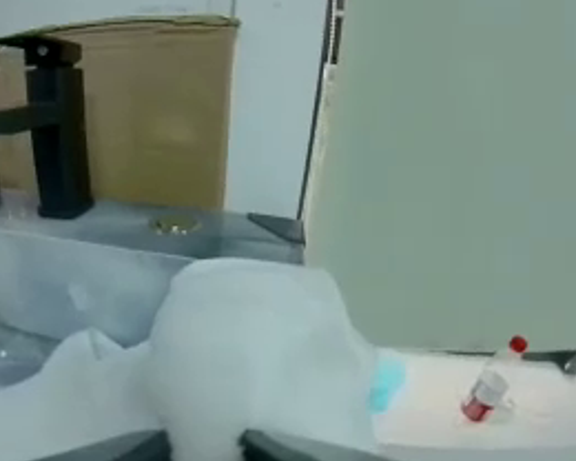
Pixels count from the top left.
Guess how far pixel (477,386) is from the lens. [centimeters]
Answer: Approximately 60.2 cm
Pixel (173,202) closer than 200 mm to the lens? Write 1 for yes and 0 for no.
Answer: 0
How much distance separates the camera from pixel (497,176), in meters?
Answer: Approximately 0.568 m
